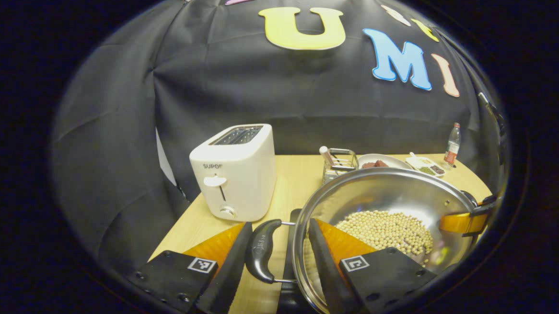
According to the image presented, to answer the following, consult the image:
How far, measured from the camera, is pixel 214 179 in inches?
10.22

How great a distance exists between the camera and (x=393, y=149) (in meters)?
0.576

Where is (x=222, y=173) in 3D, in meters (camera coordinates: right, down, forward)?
(-0.101, 0.033, 0.256)

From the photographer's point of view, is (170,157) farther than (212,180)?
Yes

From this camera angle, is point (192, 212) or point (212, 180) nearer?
point (212, 180)

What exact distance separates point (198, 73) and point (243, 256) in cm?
69.7

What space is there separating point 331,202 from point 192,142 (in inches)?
26.90

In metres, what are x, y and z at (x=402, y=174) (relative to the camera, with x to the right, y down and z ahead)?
(0.232, 0.038, 0.215)

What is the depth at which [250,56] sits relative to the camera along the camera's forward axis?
1.496ft

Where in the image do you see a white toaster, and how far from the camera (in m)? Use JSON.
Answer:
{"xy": [233, 173], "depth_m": 0.256}

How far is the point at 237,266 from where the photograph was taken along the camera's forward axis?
7.3 cm

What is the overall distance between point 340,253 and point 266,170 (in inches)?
11.15

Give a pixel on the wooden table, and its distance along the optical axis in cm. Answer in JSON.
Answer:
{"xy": [295, 183], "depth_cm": 46.2}

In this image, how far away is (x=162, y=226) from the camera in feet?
1.587

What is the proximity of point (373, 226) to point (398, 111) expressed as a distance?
59.6cm

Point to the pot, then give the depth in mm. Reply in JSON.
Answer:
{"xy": [401, 192], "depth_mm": 215}

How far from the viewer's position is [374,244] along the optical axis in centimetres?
15.1

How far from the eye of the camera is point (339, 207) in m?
0.219

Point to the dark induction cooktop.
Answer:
(289, 264)

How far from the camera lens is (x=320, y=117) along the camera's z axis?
0.561m
